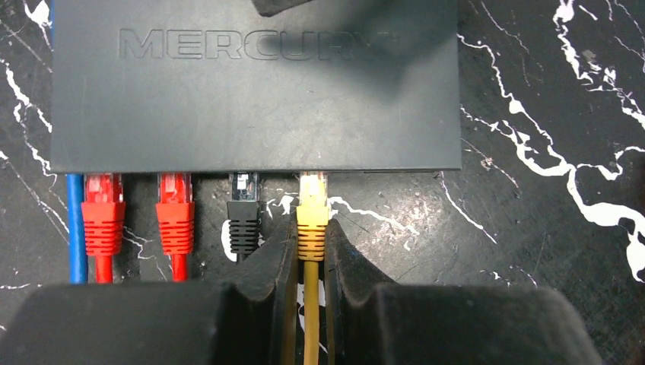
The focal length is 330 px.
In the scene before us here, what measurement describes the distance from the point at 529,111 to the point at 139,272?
0.200 meters

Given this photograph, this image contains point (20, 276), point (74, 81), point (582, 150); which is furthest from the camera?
point (582, 150)

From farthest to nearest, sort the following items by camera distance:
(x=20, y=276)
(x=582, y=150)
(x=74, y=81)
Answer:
(x=582, y=150), (x=20, y=276), (x=74, y=81)

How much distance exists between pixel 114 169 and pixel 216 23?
0.068 m

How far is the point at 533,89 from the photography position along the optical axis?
0.162m

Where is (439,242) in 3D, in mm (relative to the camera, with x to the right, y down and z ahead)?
(58, 27, 156)

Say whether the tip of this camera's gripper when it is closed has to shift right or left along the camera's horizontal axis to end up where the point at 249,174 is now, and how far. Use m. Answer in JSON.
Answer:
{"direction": "left", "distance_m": 0.025}

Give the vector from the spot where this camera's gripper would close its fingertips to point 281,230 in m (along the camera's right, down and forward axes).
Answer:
(-0.011, -0.001, -0.023)

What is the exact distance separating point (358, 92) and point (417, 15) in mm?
40

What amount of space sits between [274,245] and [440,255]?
8.8 cm

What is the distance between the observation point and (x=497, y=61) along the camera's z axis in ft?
0.530

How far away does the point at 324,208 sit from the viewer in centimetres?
13.4

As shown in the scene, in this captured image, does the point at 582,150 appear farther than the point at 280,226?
Yes

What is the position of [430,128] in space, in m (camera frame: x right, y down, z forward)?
(0.045, -0.023, 0.130)

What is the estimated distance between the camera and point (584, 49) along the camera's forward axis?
16.5 centimetres

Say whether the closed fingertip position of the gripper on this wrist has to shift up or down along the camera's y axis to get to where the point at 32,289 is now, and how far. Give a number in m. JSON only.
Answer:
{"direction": "down", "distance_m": 0.028}

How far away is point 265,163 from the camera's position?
126 mm

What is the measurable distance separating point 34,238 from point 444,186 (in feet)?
0.614

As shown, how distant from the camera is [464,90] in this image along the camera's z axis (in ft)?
0.524

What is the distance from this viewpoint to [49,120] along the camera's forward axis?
0.477 feet

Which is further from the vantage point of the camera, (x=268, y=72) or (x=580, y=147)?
(x=580, y=147)

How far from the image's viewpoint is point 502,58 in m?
0.162

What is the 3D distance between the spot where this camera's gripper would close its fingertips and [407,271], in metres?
0.050

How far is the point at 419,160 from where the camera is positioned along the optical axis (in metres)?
0.129

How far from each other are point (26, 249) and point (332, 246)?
0.451ft

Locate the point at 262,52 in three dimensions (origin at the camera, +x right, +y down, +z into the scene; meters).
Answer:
(-0.021, -0.052, 0.128)

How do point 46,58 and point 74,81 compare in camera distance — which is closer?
point 74,81
